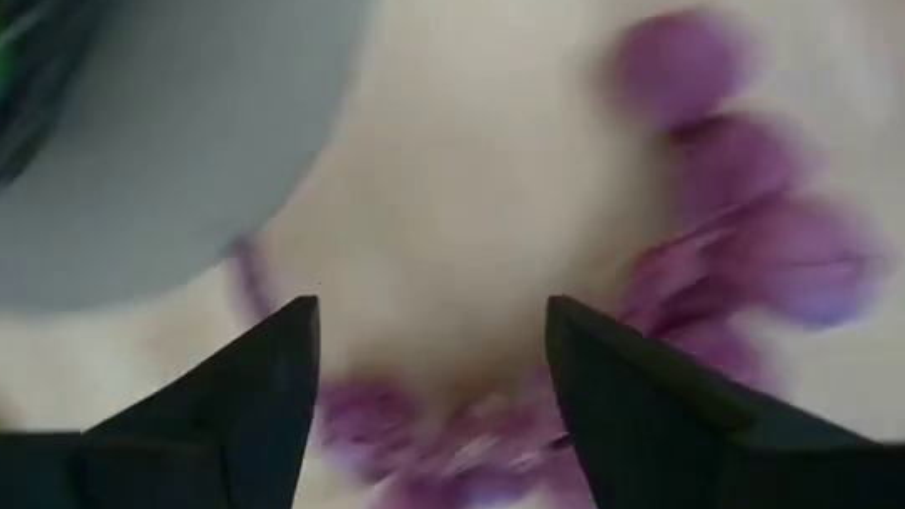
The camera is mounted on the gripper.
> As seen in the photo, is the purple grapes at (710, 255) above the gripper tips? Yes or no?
Yes.
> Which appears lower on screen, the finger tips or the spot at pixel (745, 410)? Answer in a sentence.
The spot at pixel (745, 410) is lower in the picture.
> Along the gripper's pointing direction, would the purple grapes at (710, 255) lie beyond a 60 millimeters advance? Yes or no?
Yes.
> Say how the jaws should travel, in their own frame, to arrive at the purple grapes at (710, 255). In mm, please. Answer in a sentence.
In the end effector's frame, the offset from the fingertips to the purple grapes at (710, 255) is 115 millimeters right, 21 millimeters down and 89 millimeters forward.
